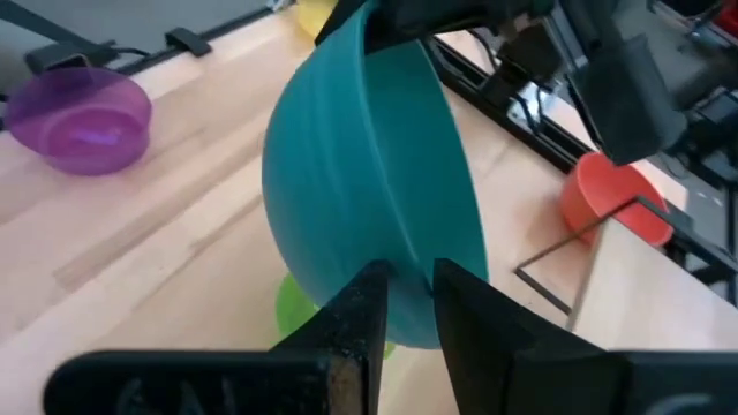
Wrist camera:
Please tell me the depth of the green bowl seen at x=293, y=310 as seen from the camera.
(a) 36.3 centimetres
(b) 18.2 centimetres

(a) 36.3 centimetres

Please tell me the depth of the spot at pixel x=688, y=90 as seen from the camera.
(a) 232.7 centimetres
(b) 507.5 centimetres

(a) 232.7 centimetres

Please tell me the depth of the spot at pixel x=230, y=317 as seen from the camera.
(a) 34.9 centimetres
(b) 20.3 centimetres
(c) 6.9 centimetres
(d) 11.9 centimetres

(a) 34.9 centimetres

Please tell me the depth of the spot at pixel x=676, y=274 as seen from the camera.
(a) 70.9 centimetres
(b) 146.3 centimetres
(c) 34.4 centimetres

(c) 34.4 centimetres

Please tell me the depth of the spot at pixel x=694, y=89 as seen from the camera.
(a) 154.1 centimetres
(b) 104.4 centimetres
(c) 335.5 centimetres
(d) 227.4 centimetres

(d) 227.4 centimetres

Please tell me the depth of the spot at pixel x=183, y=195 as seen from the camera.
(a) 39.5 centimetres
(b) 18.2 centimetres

(a) 39.5 centimetres

